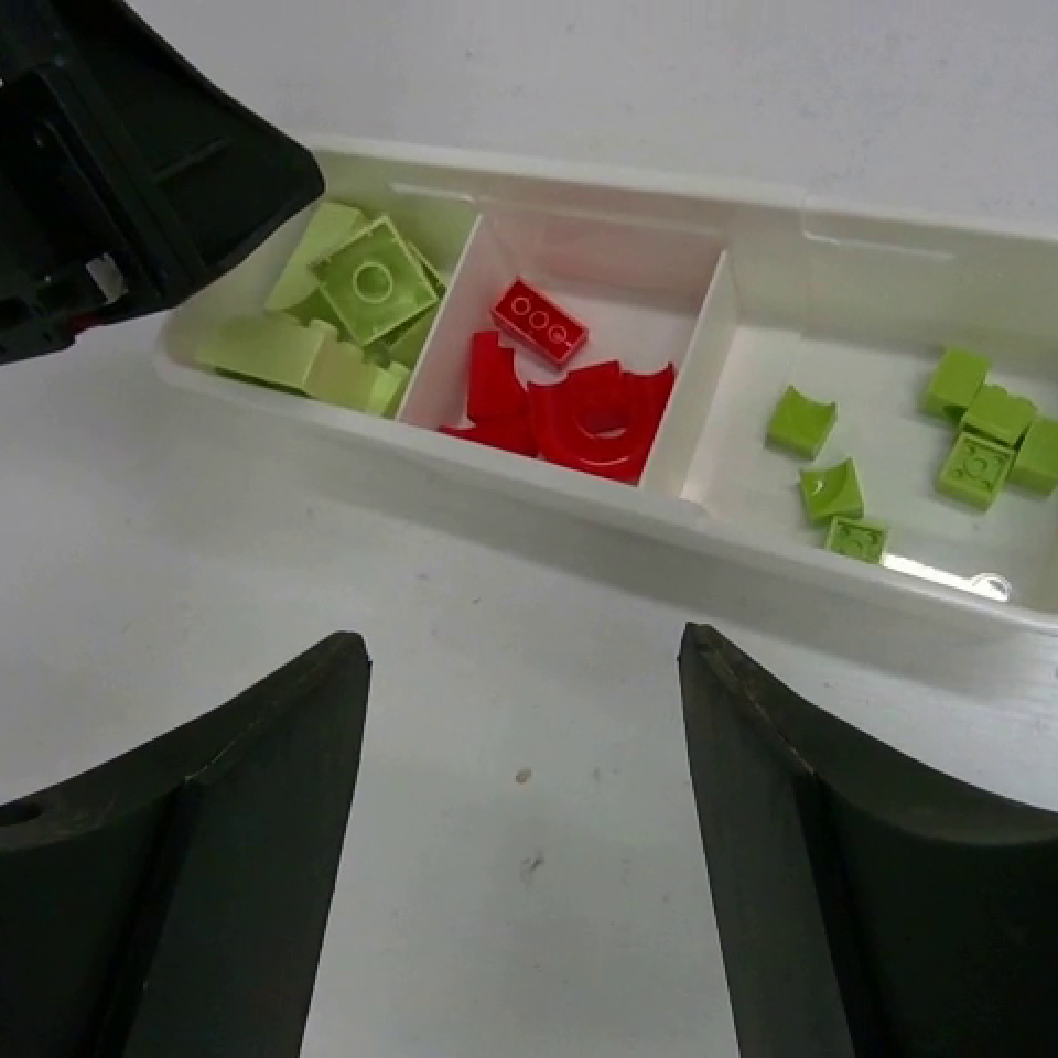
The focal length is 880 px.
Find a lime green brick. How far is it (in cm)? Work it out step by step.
Location: (801, 424)
Opposite edges: (773, 412), (826, 435)
Size in the image = sqrt((826 - 773)^2 + (435 - 412)^2) = 58 px
Actual size: about 1.8 cm
Distance from the camera = focal length * actual size / size in the image = 880 * 1.8 / 58 = 27.3 cm
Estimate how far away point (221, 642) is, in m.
0.33
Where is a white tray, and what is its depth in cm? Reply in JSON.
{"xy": [757, 287], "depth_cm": 27.5}
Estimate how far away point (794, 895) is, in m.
0.08
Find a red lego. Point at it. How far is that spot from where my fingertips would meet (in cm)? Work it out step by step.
Where the fingertips would meet: at (522, 648), depth: about 14.9 cm
Red lego: at (527, 314), depth: about 30.3 cm
Forward = object depth - fingertip depth = 30.3 - 14.9 = 15.4 cm
Right of the fingertips: about -0.4 cm
Down from the fingertips: about -9.6 cm
Straight-line distance = sqrt(forward^2 + right^2 + down^2) = sqrt(15.4^2 + (-0.4)^2 + (-9.6)^2) = 18.2 cm
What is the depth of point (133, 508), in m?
0.36
